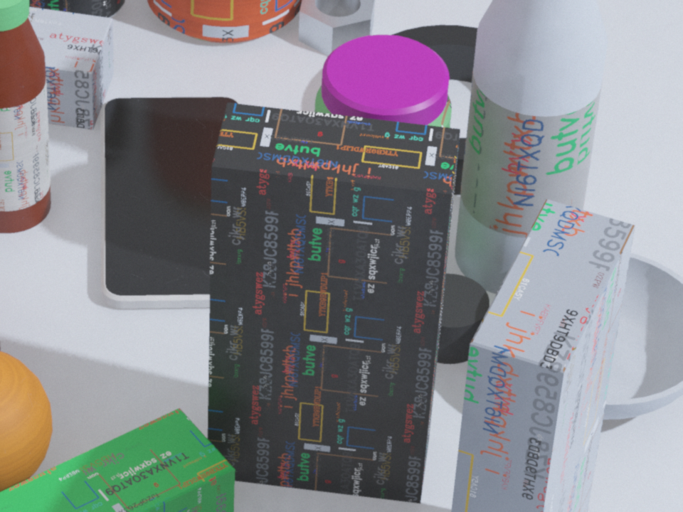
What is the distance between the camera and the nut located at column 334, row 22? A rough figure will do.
Roughly 1.4 meters

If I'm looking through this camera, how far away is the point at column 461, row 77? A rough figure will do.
Roughly 1.4 meters

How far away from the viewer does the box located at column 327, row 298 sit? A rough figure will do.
Roughly 1.1 meters

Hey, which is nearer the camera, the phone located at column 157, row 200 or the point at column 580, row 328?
The point at column 580, row 328

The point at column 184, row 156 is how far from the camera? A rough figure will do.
Roughly 1.3 meters

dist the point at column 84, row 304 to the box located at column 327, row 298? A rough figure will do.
Roughly 0.2 meters

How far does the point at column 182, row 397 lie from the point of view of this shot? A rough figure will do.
Roughly 1.2 meters

